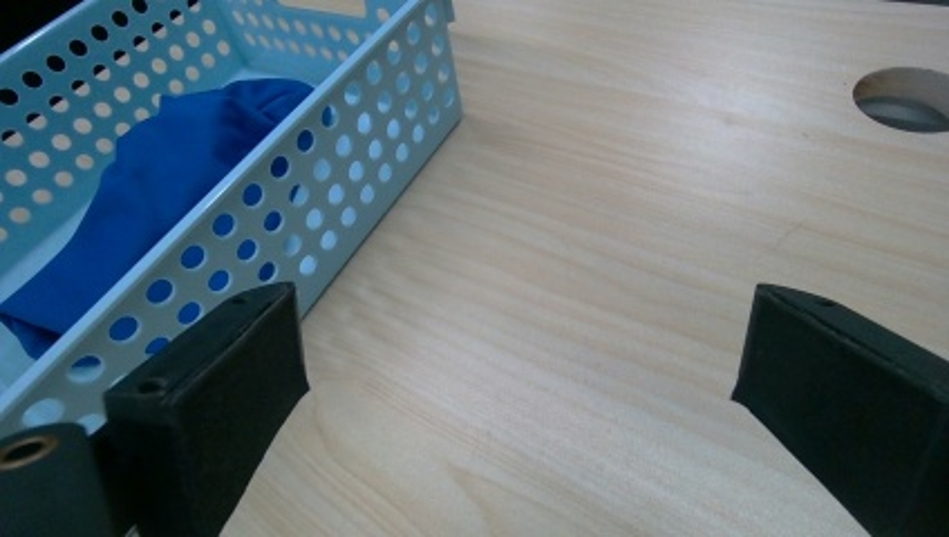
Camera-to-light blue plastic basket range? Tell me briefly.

Depth: 221 millimeters.

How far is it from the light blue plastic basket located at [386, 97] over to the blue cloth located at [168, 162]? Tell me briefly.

Approximately 107 millimeters.

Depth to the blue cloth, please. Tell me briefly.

227 millimeters, roughly.

